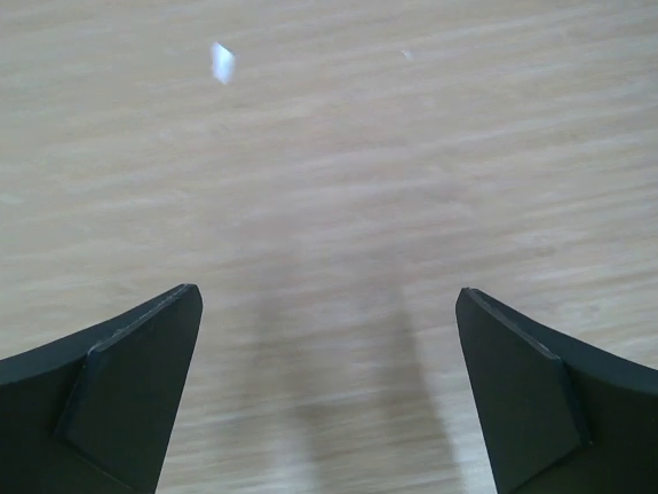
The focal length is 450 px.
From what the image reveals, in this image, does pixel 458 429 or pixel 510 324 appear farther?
pixel 458 429

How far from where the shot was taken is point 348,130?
257mm

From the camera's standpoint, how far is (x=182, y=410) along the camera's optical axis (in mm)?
208

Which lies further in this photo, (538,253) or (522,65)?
(522,65)

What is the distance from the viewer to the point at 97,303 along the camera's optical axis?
0.231 meters

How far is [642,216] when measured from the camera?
223 millimetres

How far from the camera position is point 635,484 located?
6.5 cm

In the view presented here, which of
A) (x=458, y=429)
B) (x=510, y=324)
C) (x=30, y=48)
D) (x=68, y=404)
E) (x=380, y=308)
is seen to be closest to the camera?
(x=68, y=404)

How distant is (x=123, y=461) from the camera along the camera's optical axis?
0.323 feet

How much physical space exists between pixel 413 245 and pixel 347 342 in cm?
5.9

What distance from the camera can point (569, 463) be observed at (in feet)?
0.261

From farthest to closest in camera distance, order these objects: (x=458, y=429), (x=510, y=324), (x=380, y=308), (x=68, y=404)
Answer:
(x=380, y=308), (x=458, y=429), (x=510, y=324), (x=68, y=404)

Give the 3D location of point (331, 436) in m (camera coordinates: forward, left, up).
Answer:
(0.198, -0.001, -0.084)

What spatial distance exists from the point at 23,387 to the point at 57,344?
0.029 m

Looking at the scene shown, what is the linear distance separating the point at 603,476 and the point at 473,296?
0.070 metres

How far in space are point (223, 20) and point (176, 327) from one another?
24.4 centimetres

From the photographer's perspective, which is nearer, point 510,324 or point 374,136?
point 510,324

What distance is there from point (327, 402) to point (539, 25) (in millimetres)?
255

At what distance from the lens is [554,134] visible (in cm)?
24.4

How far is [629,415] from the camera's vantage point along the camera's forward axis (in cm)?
6.3

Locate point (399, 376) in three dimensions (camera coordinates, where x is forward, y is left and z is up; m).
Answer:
(0.205, -0.033, -0.059)

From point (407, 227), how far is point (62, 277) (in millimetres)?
185

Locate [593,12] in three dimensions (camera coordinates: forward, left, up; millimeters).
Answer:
(274, -165, 146)
